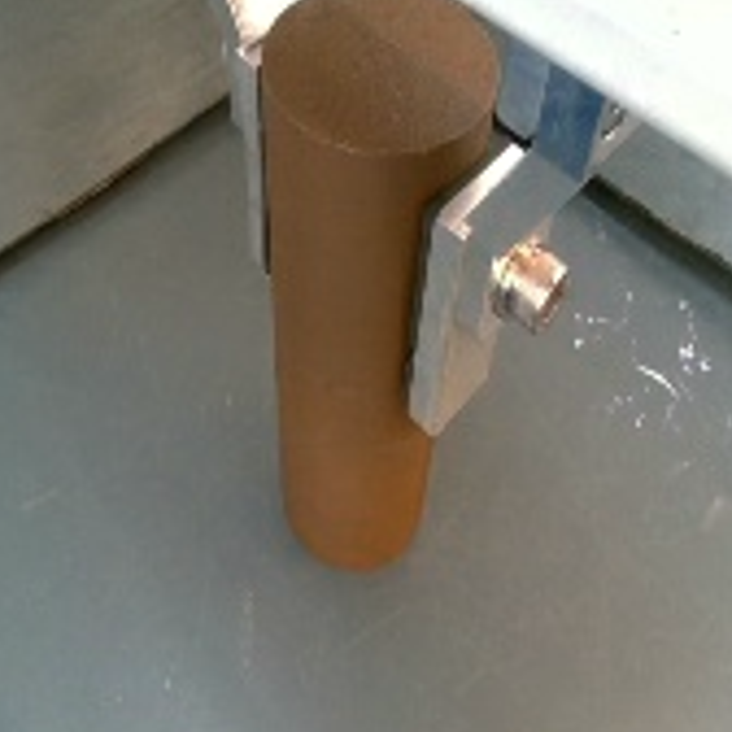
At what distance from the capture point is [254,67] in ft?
0.430

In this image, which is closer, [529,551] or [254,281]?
[529,551]

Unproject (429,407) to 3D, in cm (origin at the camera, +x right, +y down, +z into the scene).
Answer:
(1.2, 0.6, 13.5)

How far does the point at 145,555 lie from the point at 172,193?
116mm

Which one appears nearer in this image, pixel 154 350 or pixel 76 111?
pixel 154 350

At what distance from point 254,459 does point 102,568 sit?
0.048 meters

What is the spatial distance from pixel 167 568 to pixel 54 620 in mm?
30

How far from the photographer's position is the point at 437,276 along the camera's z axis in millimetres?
118

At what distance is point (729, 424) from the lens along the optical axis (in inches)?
8.42

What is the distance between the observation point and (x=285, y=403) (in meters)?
0.157

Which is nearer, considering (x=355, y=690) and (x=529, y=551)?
(x=355, y=690)

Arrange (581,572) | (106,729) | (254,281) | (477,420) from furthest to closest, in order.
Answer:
1. (254,281)
2. (477,420)
3. (581,572)
4. (106,729)

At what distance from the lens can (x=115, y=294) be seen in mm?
228

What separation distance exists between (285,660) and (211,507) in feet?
0.133

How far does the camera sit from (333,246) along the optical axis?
0.124 metres

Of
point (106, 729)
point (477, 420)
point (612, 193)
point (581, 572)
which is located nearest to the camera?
point (106, 729)

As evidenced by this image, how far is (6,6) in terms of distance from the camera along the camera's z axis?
227 millimetres

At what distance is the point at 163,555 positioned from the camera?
0.180 metres

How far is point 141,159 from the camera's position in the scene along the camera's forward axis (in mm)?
260

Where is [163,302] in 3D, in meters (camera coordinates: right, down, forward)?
(-0.068, -0.016, 0.227)

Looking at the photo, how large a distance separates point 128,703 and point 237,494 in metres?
0.052

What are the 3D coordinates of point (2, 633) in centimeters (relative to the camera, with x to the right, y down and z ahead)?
(-9.4, 5.2, 16.5)

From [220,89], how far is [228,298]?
0.079m
